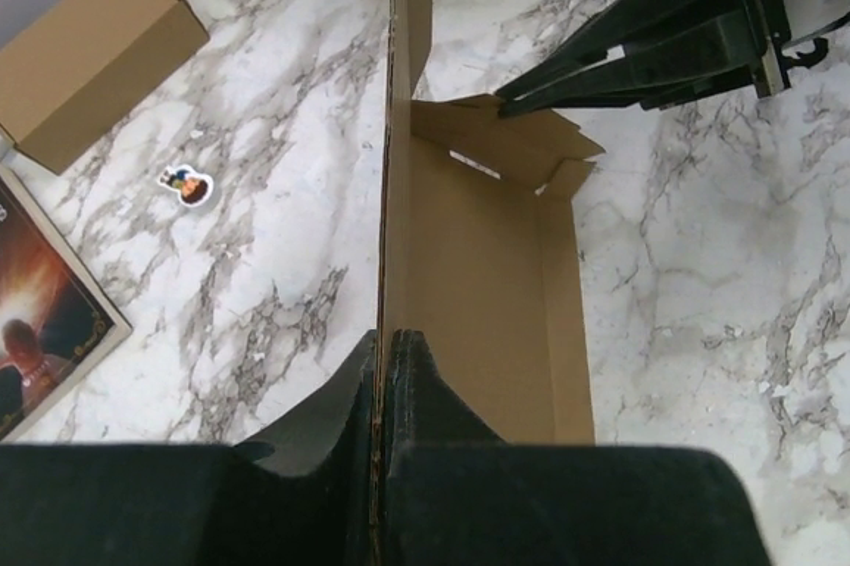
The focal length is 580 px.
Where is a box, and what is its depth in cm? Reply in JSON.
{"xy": [86, 62], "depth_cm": 46.6}
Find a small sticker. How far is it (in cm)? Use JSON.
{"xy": [194, 187], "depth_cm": 45.7}
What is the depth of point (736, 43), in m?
0.229
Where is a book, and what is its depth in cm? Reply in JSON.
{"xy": [30, 322], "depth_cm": 44.4}
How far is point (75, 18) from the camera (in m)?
0.481
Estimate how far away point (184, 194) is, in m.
0.457
